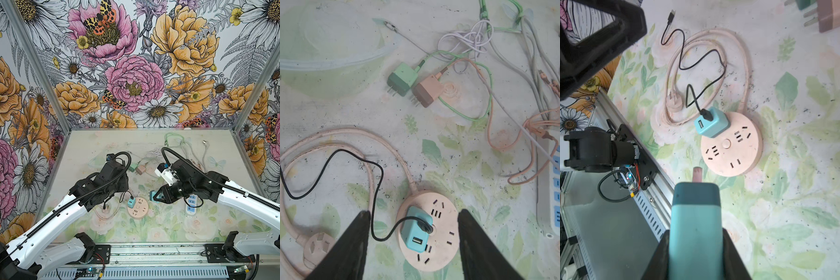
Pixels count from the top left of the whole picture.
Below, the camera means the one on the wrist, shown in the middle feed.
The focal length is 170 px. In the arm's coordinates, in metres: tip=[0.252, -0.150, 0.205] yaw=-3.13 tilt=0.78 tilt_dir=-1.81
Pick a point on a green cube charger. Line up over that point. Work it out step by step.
Green cube charger: pixel (401, 79)
Where the gripper would land: (384, 192)
Error right in the picture ≈ 0.020 m
Error up in the picture ≈ 0.179 m
Picture right, in the arm's axes = (cos(yaw), sin(yaw)) = (cos(-3.13), sin(-3.13)) = (-1.000, -0.012)
Picture up, in the arm's axes = (-sin(yaw), cos(yaw)) = (0.012, -1.000)
Move = error right · picture right + error up · picture up = 0.020 · (-1.000, -0.012) + 0.179 · (0.012, -1.000) = (-0.018, -0.179) m
Target = tip + move = (0.252, -0.150) + (-0.018, -0.179) = (0.234, -0.329) m
Length of the move = √((-0.018)² + (-0.179)²) = 0.180 m
Already lined up (within 0.02 m)? 0.180 ≥ 0.02, so no
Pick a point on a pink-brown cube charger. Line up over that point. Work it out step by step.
Pink-brown cube charger: pixel (427, 91)
Where the gripper would land: (384, 192)
Error right in the picture ≈ 0.068 m
Error up in the picture ≈ 0.161 m
Picture right, in the arm's axes = (cos(yaw), sin(yaw)) = (cos(-3.13), sin(-3.13)) = (-1.000, -0.012)
Picture up, in the arm's axes = (-sin(yaw), cos(yaw)) = (0.012, -1.000)
Move = error right · picture right + error up · picture up = 0.068 · (-1.000, -0.012) + 0.161 · (0.012, -1.000) = (-0.066, -0.162) m
Target = tip + move = (0.252, -0.150) + (-0.066, -0.162) = (0.186, -0.312) m
Length of the move = √((-0.066)² + (-0.162)²) = 0.175 m
Already lined up (within 0.02 m)? 0.175 ≥ 0.02, so no
